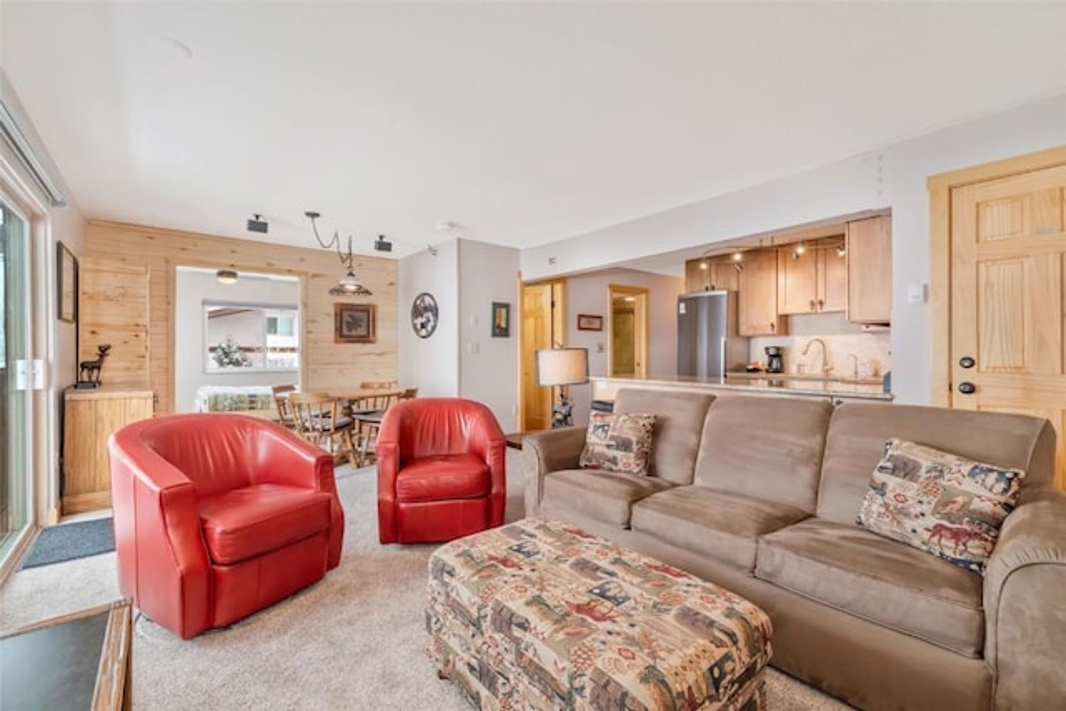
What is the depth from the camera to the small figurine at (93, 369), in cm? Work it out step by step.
Edge pixels: (100, 344), (87, 389)
Physical span across the view ≈ 40.4 cm
Span in the image = sqrt((100 - 87)^2 + (389 - 344)^2) = 47 px
Focal length ≈ 490 px
Distance = focal length * physical span / span in the image = 490 * 40.4 / 47 = 421.2 cm
